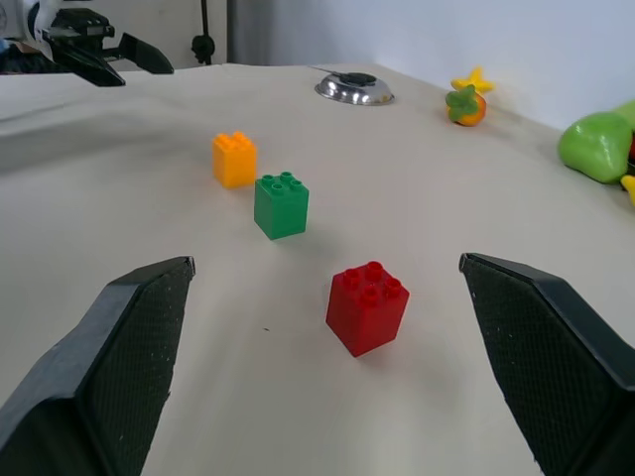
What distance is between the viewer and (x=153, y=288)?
78 mm

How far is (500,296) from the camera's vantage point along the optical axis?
85 mm

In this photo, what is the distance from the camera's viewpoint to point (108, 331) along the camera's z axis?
0.063 metres

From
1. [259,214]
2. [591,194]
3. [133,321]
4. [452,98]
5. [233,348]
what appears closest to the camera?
[133,321]

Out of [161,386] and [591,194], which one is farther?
[591,194]

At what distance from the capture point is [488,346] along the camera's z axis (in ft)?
0.300

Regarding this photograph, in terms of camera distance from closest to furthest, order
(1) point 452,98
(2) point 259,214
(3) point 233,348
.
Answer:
(3) point 233,348 < (2) point 259,214 < (1) point 452,98

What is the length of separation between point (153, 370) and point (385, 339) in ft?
0.584

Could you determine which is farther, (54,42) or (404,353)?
(54,42)

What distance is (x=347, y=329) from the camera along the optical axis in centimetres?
22.5

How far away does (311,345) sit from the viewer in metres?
0.230

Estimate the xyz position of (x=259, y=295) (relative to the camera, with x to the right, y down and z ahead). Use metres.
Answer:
(-0.034, 0.039, 0.260)

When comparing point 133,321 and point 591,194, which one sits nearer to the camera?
point 133,321

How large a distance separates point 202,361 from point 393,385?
0.343 feet

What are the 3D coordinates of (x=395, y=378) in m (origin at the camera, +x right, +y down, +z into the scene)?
(0.047, 0.079, 0.216)

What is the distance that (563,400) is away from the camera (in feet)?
0.214

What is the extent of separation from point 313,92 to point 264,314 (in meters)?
0.533

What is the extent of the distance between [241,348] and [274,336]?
2.1 centimetres

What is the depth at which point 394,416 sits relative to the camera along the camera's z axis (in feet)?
0.643

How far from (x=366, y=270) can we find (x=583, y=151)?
424 mm

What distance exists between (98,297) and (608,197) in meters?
0.535

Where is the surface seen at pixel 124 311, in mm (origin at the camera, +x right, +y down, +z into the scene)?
(-32, 13, 68)

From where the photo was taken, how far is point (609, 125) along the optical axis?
475mm
